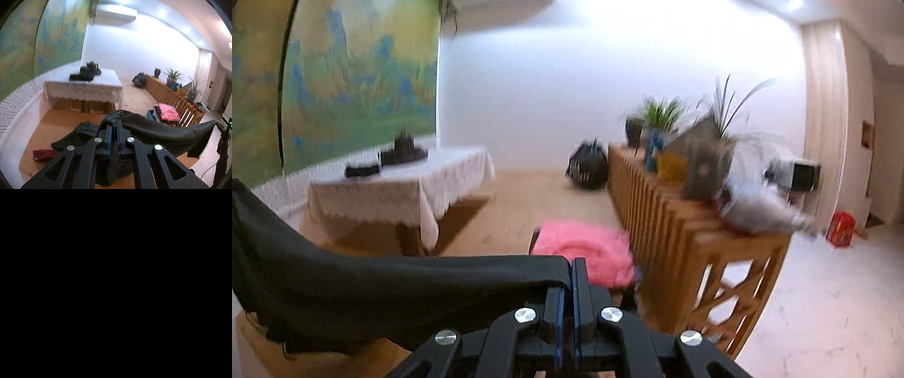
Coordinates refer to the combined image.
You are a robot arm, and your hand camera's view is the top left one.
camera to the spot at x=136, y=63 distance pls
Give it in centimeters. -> It's 184.3 centimeters away.
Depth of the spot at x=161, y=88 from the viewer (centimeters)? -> Close to 119.6 centimeters.
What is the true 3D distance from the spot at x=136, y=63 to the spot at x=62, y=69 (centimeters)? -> Around 151.4 centimeters, point to point.
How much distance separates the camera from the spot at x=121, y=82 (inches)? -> It's about 69.7 inches away.
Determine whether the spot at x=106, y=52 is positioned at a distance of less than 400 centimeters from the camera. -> Yes
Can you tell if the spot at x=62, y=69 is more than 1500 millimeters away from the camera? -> No
